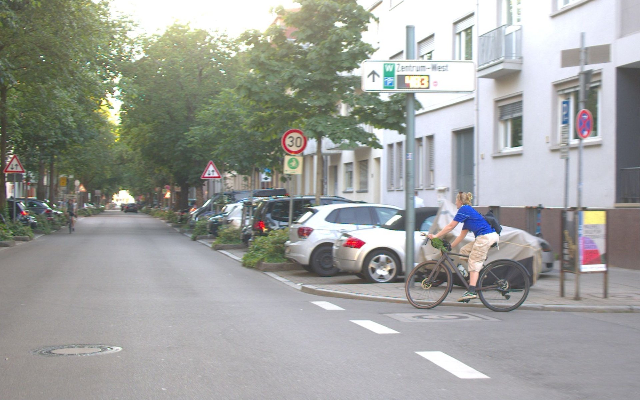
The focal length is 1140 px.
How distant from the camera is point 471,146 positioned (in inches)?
1346

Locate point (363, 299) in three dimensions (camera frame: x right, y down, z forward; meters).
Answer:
(0.69, 1.56, 17.33)

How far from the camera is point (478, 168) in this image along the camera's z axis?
33525mm

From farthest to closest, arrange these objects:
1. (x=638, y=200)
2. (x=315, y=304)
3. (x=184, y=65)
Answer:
1. (x=184, y=65)
2. (x=638, y=200)
3. (x=315, y=304)

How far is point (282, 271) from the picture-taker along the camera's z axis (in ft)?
79.9

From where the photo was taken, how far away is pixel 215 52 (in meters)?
58.0

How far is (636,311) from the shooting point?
1532 centimetres

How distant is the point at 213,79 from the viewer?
60268 millimetres

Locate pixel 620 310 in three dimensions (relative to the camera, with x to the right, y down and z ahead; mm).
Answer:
(4082, 1537, 15399)

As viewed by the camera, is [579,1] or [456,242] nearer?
[456,242]

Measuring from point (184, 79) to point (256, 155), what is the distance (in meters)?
21.3

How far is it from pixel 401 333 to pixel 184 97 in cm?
4644

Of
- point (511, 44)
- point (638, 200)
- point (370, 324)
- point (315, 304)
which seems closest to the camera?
point (370, 324)

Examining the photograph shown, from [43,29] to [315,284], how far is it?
57.9 ft

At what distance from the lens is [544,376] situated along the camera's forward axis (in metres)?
9.70

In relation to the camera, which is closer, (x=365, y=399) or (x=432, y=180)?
(x=365, y=399)

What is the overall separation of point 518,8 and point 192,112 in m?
31.5

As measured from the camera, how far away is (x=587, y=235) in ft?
52.1

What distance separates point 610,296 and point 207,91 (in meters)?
42.5

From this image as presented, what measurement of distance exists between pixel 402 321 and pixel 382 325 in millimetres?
759

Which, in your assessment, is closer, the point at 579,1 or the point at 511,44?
the point at 579,1

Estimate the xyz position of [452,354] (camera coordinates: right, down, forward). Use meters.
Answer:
(1.29, 1.50, 10.90)

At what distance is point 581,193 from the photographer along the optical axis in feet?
81.9
